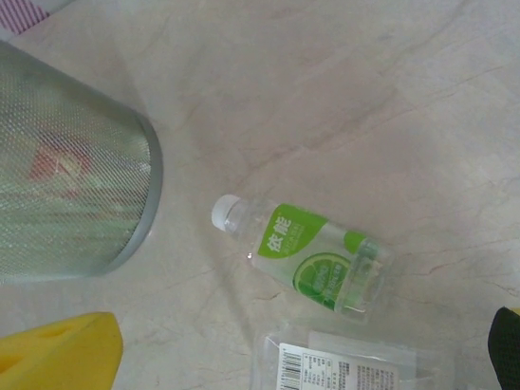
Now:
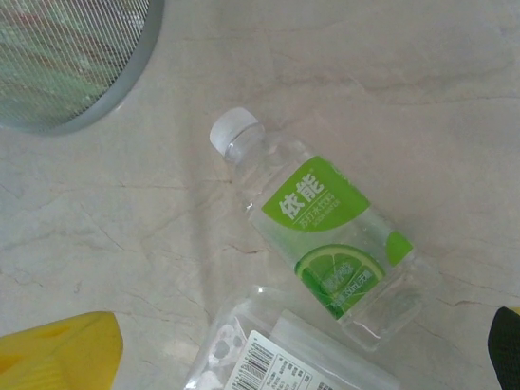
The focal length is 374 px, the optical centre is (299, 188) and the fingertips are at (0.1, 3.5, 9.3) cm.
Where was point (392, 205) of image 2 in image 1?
[355, 219]
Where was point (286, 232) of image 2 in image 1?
[277, 262]
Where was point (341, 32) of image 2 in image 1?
[279, 119]
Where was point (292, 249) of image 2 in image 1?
[285, 272]
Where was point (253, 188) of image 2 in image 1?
[247, 242]
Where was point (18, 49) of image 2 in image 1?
[76, 213]
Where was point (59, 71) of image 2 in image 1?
[104, 219]
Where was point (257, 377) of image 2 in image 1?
[295, 378]
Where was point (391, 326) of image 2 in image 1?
[370, 299]
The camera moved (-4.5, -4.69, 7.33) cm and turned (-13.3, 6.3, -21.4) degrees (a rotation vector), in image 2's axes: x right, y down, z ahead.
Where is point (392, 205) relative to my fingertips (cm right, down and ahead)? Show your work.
Same point in image 1: (355, 219)
Lens distortion: small
Without the rotation = (355, 219) rotated by (13.3, -6.3, 21.4) degrees = (315, 144)
Shift in x = 315 − 392 = -77 px
Pixels from centre = 315 − 299 = 16 px
Depth = (focal length × move right − pixels from centre × move ahead) / shift = (374 × (-4.5) − 16 × 7.33) / (-77) = (-1683 − 117.28) / (-77) = -1800.28 / (-77) = 23.4 cm
Right of the camera = (x − centre x) × depth / focal length = (392 − 299) × 23.4 / 374 = 5.8 cm
Down from the camera = (y − centre y) × depth / focal length = (205 − 188) × 23.4 / 374 = 1.1 cm
From the fingertips = (right, down, depth) − fingertips = (5.8, 1.1, 23.4) − (0.1, 3.5, 9.3) = (5.7, -2.4, 14.1) cm
Between the fingers? no
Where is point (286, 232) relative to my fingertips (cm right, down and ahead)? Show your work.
Same point in image 1: (277, 262)
Lens distortion: small
Without the rotation = (277, 262) rotated by (13.3, -6.3, 21.4) degrees = (227, 156)
Shift in y = 156 − 232 = -76 px
Pixels from centre = 156 − 188 = -32 px
Depth = (focal length × move down − pixels from centre × move ahead) / shift = (374 × (-4.69) − (-32) × 7.33) / (-76) = (-1754.06 − (-234.56)) / (-76) = -1519.5 / (-76) = 20.0 cm
Right of the camera = (x − centre x) × depth / focal length = (286 − 299) × 20.0 / 374 = -0.7 cm
Down from the camera = (y − centre y) × depth / focal length = (232 − 188) × 20.0 / 374 = 2.4 cm
From the fingertips = (right, down, depth) − fingertips = (-0.7, 2.4, 20.0) − (0.1, 3.5, 9.3) = (-0.8, -1.1, 10.7) cm
Between the fingers? no
